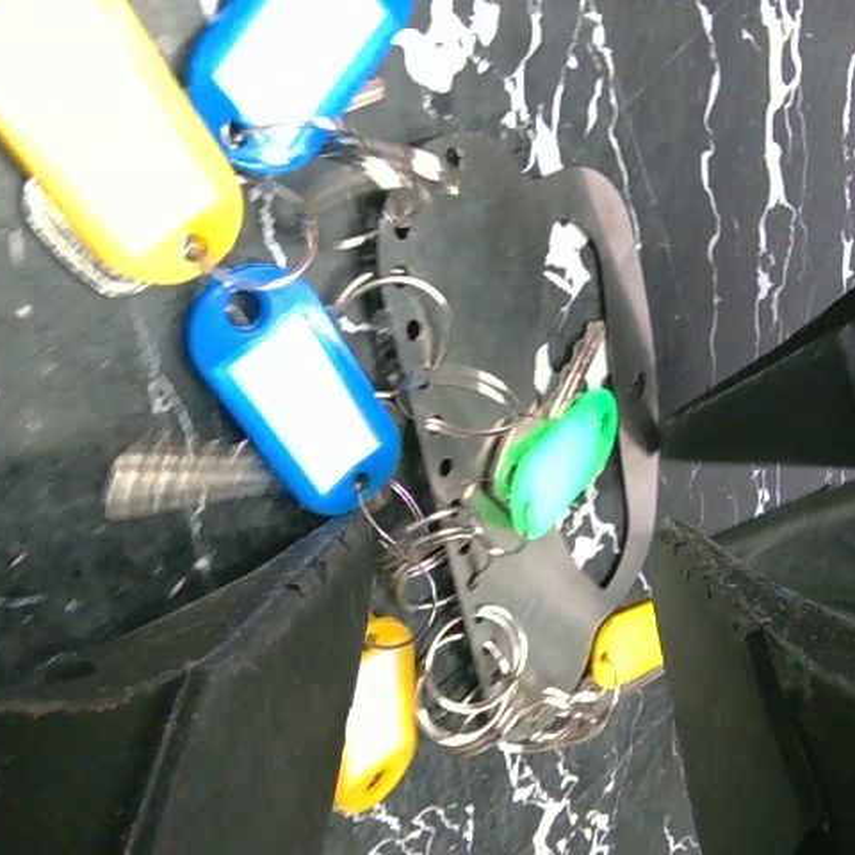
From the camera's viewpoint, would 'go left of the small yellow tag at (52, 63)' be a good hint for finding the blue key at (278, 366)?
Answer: No.
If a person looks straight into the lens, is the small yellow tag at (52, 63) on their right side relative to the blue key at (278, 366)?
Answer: Yes.
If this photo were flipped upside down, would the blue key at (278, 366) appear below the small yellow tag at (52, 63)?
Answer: No.
